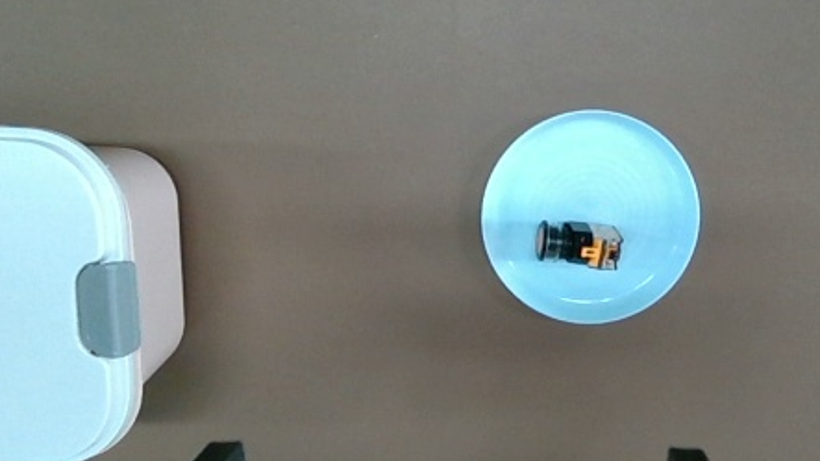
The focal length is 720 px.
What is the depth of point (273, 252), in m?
0.633
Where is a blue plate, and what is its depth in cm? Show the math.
Position in the image: (593, 165)
Edges: (482, 217), (700, 217)
Apparent size = 700 − 482 = 218 px
Physical size ≈ 18.6 cm
Depth = focal length × physical size / apparent size = 720 × 18.6 / 218 = 61.4 cm
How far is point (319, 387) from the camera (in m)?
0.655
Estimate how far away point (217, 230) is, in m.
0.630
